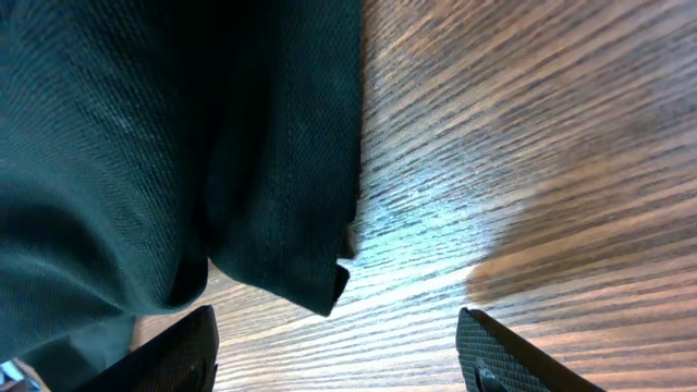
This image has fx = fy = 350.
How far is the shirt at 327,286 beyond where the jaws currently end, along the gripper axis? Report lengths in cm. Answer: About 1.1 cm.
